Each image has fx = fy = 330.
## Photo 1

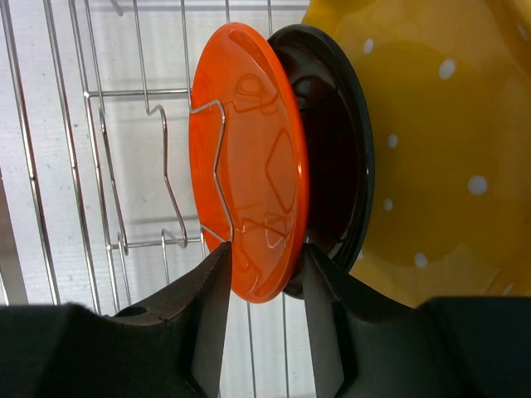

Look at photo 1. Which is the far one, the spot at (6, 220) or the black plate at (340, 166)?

The spot at (6, 220).

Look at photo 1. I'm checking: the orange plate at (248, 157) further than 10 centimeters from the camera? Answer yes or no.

Yes.

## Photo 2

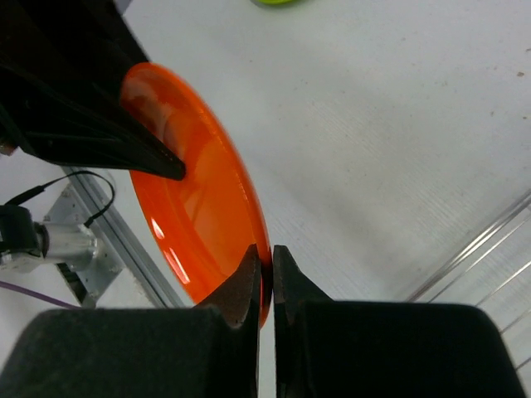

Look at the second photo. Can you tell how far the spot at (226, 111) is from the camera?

47.2 centimeters.

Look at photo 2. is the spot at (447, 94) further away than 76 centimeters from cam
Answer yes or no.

No.

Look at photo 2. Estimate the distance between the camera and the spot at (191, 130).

17.6 centimeters.

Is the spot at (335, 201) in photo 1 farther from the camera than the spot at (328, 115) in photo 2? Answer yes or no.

No.

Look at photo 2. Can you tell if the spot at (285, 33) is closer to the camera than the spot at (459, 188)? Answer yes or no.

No.

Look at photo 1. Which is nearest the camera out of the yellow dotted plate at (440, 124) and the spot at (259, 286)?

The yellow dotted plate at (440, 124).

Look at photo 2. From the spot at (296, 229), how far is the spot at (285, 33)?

26.9 centimeters.

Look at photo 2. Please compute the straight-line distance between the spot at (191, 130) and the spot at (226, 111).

31.0 centimeters.

